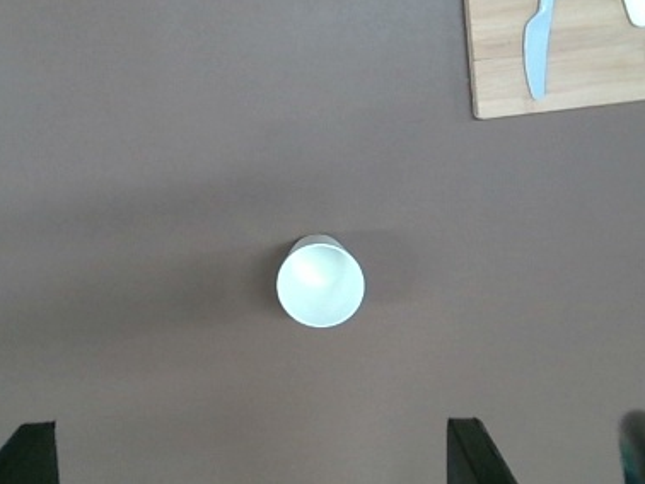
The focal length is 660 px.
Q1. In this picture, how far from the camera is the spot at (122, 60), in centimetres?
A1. 60.4

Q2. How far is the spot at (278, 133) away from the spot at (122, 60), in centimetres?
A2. 16.4

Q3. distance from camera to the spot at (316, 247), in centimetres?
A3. 57.6

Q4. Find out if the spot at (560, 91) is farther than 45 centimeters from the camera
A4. yep

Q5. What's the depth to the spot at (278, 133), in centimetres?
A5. 62.7

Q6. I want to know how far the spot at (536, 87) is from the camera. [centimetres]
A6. 61.8

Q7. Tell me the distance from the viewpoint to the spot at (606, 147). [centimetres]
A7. 64.3

